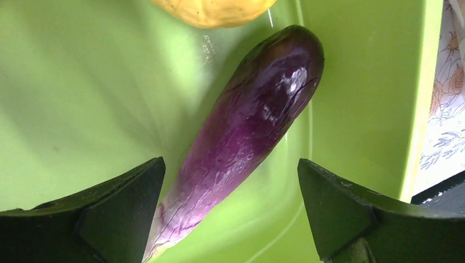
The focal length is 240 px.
<question>Ranking the objects by how close they appear to the image's bottom edge, closest first, does the yellow fruit at [214, 11] rank above the purple eggplant?
A) yes
B) no</question>
<answer>B)</answer>
<question>If you read the image row by row starting at the bottom edge, which of the yellow fruit at [214, 11] or the purple eggplant comes up first?
A) the purple eggplant
B) the yellow fruit</question>
<answer>A)</answer>
